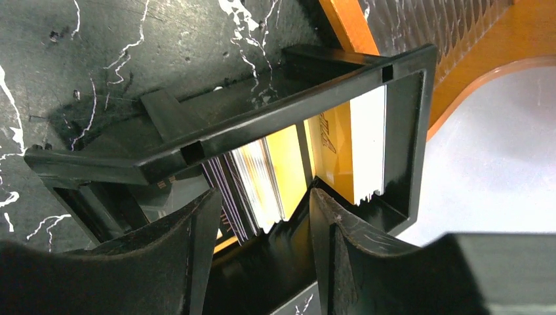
* **the black open-topped tray located at 301,105 lateral side:** Right.
* **the credit cards located at 261,180 camera range:** 18 centimetres.
